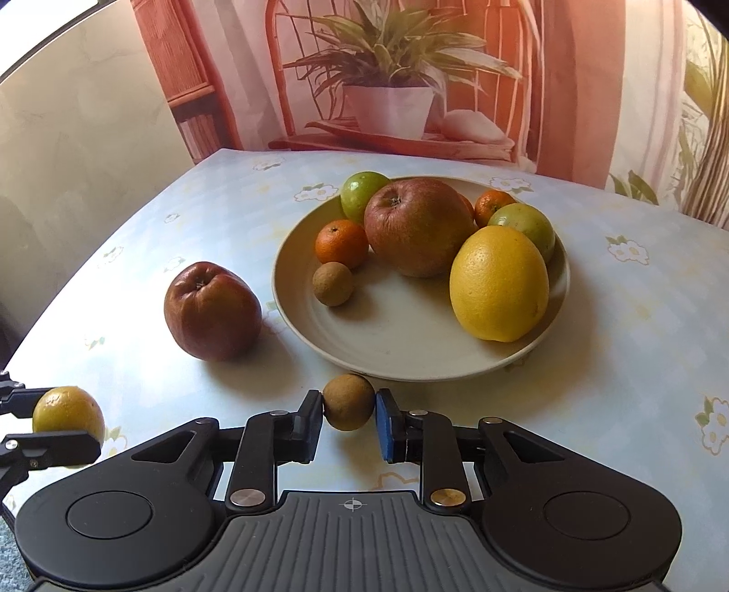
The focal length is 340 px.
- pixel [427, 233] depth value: 18.1 centimeters.
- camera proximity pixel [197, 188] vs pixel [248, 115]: Pixel [197, 188].
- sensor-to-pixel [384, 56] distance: 36.2 centimeters.
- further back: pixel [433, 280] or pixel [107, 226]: Pixel [107, 226].
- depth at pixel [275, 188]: 36.5 centimeters.
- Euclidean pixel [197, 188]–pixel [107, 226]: 68.8 centimeters.
